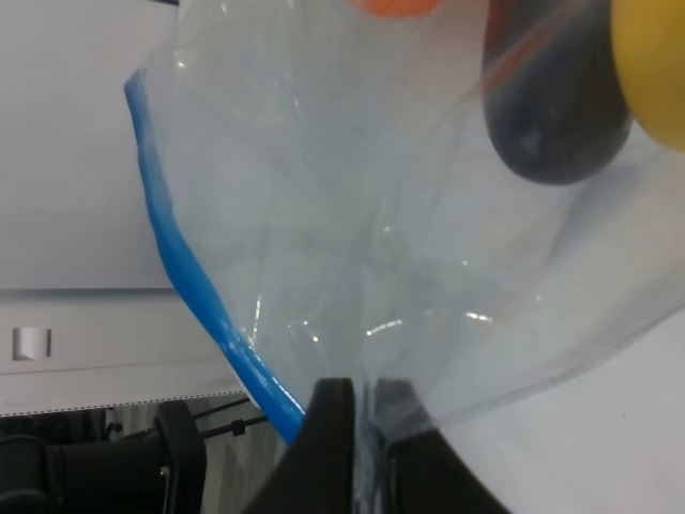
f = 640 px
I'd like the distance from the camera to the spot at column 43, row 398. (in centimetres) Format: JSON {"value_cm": 140.7}
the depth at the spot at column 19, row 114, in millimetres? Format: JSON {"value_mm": 797}
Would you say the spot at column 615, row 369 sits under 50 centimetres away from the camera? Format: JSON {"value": true}
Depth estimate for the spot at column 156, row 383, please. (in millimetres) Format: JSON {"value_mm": 1504}
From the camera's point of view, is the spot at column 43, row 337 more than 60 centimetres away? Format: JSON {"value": true}
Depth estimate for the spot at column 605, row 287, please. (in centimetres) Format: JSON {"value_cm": 25.2}
